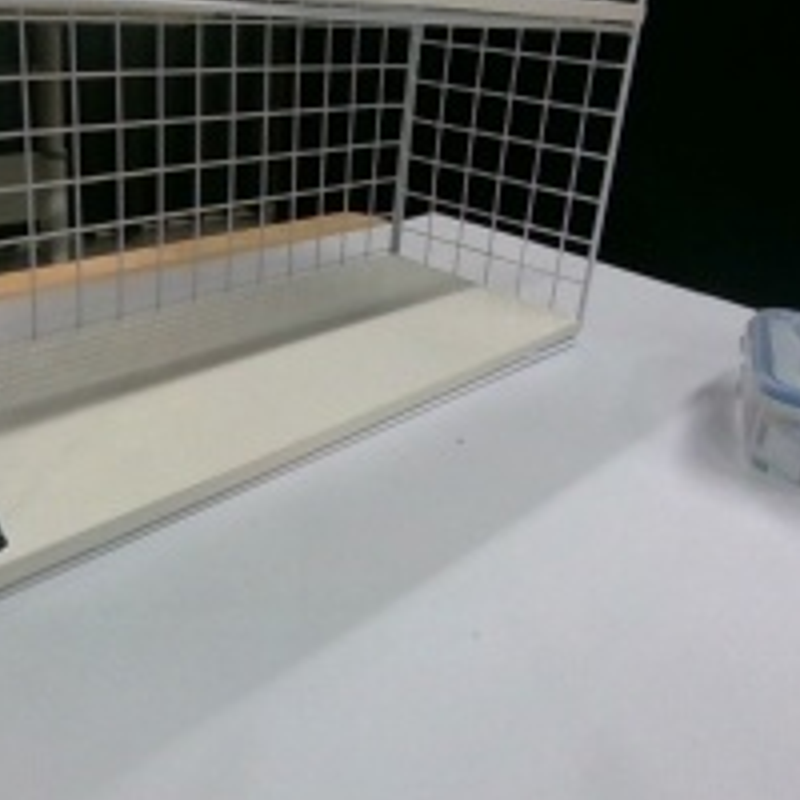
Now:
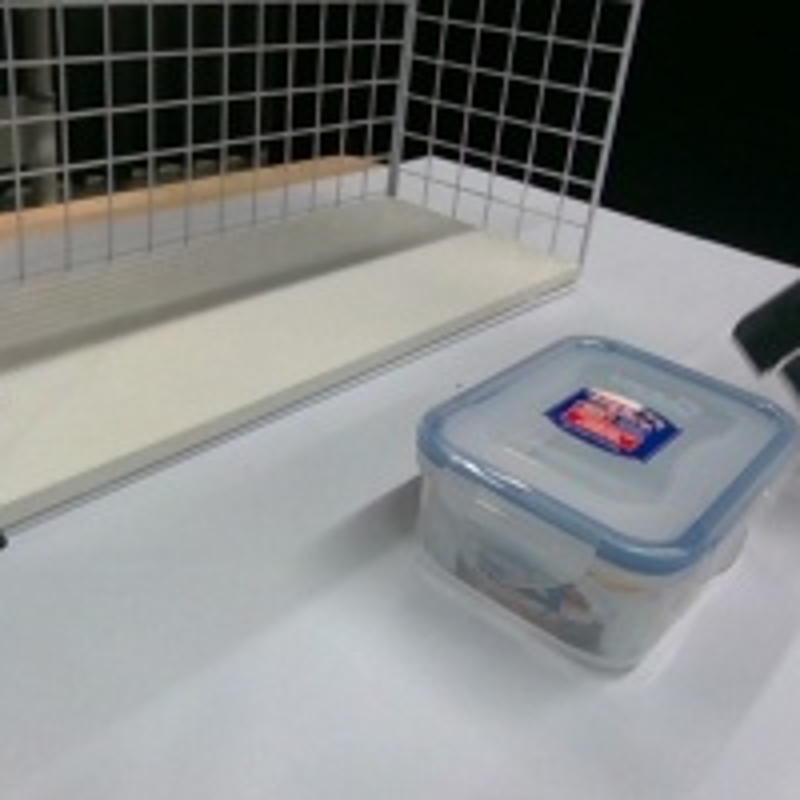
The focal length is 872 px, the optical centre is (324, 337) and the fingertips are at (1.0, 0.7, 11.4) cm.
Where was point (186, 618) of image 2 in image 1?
[200, 664]
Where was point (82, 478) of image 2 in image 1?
[91, 533]
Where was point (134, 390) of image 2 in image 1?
[142, 445]
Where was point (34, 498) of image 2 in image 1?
[46, 551]
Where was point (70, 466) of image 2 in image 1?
[79, 521]
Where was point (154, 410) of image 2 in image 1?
[162, 464]
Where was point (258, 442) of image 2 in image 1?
[265, 494]
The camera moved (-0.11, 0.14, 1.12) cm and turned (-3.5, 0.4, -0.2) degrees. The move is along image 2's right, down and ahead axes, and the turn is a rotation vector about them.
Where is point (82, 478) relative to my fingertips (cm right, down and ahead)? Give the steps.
In image 1: (91, 533)
Lens distortion: small
Corrected for the turn = (91, 533) rotated by (3.5, -0.4, 0.2) degrees = (87, 477)
Shift in x = 87 - 82 = 5 px, too small to triangulate
Depth: about 30.1 cm
Right of the camera = (x - centre x) * depth / focal length = (82 - 324) * 30.1 / 872 = -8.4 cm
Down from the camera = (y - centre y) * depth / focal length = (478 - 337) * 30.1 / 872 = 4.9 cm
Offset = (right, down, depth) - fingertips = (-8.4, 4.9, 30.1) - (1.0, 0.7, 11.4) = (-9.4, 4.2, 18.7) cm
If I closed now, would that point be between the fingertips? no
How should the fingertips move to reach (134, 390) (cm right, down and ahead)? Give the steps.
In image 1: (142, 445)
Lens distortion: small
Corrected for the turn = (142, 445) rotated by (3.5, -0.4, 0.2) degrees = (136, 391)
Shift in x = 136 - 134 = 2 px, too small to triangulate
Depth: about 35.1 cm
Right of the camera = (x - centre x) * depth / focal length = (134 - 324) * 35.1 / 872 = -7.6 cm
Down from the camera = (y - centre y) * depth / focal length = (390 - 337) * 35.1 / 872 = 2.1 cm
Offset = (right, down, depth) - fingertips = (-7.6, 2.1, 35.1) - (1.0, 0.7, 11.4) = (-8.6, 1.4, 23.7) cm
If I closed now, would that point be between the fingertips? no
